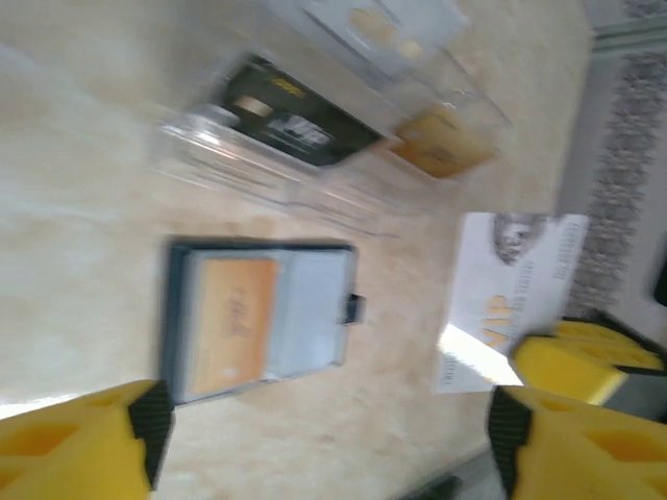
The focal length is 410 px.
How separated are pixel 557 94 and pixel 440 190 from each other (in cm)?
33.6

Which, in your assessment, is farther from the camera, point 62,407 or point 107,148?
point 107,148

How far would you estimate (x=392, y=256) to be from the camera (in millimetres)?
388

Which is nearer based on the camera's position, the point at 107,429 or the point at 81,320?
the point at 107,429

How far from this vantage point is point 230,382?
26.9 centimetres

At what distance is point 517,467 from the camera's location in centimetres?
8.2

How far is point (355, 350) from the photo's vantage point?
37.4cm

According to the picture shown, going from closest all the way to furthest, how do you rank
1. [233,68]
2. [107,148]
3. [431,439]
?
[233,68] → [107,148] → [431,439]

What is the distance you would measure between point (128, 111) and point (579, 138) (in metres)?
0.763

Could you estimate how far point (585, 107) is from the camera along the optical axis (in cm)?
73.5

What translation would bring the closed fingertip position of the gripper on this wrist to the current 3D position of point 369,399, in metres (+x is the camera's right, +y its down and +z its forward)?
(0.042, 0.110, 0.311)

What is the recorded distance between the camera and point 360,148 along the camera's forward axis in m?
0.241

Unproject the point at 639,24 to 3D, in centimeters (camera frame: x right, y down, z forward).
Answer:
(51.4, -37.7, 66.8)

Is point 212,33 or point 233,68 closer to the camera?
point 233,68

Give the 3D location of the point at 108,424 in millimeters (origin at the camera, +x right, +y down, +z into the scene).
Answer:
(-38, 30, 70)

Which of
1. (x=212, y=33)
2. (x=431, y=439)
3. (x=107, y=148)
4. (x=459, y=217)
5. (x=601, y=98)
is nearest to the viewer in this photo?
(x=107, y=148)

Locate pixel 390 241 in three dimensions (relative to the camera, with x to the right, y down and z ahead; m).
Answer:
(0.059, -0.012, 0.381)

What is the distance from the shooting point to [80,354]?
0.211 m

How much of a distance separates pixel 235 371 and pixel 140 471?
193mm

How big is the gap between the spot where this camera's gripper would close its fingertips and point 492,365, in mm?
119

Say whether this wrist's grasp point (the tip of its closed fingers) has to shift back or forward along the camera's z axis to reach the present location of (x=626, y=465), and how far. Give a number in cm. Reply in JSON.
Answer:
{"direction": "back", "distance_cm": 3.4}

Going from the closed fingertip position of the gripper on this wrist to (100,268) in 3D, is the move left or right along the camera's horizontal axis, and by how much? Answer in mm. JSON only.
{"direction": "left", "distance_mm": 118}

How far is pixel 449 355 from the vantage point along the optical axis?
180 mm

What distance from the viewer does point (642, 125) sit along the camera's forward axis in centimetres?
67.1

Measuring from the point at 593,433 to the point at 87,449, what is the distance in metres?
0.084

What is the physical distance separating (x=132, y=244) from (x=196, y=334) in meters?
0.065

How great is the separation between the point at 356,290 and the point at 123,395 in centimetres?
28.7
